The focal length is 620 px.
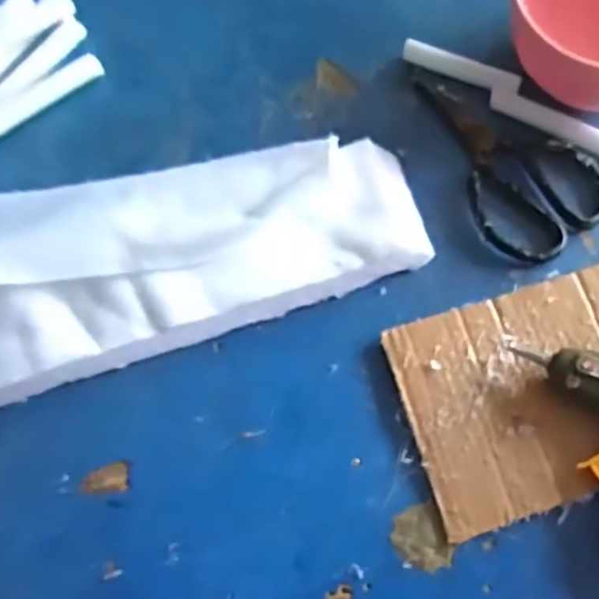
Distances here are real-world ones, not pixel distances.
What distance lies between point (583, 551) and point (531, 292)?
178mm

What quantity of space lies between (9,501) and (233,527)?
0.145m

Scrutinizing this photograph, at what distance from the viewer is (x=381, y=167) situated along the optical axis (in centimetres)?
45.9

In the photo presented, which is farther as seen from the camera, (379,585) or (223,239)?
(223,239)

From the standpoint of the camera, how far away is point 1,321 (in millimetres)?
438

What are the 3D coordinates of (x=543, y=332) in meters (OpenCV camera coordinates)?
(0.168, 0.023, 0.401)

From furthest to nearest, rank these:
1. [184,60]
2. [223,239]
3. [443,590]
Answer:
[184,60]
[223,239]
[443,590]

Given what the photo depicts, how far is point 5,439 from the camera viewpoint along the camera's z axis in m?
0.436

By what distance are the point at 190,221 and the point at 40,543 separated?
227mm

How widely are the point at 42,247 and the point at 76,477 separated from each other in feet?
0.505

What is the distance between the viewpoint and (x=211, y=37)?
0.546 meters

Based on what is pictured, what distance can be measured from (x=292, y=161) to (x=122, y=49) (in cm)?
17.5

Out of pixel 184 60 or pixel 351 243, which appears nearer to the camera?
pixel 351 243

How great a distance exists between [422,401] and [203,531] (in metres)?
0.162

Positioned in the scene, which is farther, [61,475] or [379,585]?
[61,475]

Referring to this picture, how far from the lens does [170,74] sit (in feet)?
1.772

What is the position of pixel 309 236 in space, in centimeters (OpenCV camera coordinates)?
(1.2, -3.7, 43.1)

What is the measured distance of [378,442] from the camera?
391 mm

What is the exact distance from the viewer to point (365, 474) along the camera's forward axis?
384mm

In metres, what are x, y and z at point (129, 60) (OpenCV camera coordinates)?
(-0.118, -0.171, 0.545)

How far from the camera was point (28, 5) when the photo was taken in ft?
1.818

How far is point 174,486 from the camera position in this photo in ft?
1.328

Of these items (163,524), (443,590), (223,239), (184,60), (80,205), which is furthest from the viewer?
(184,60)
